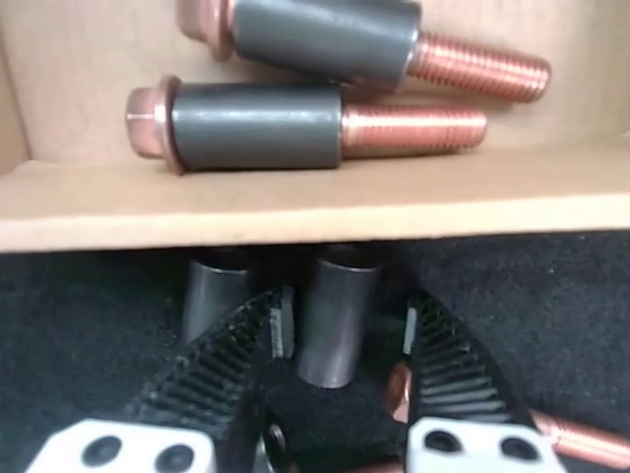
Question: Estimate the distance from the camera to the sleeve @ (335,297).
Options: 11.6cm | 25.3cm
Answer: 11.6cm

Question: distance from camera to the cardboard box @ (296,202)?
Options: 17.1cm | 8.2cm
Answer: 8.2cm

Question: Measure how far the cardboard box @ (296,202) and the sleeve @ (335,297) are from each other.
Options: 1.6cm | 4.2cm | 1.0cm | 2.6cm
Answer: 4.2cm

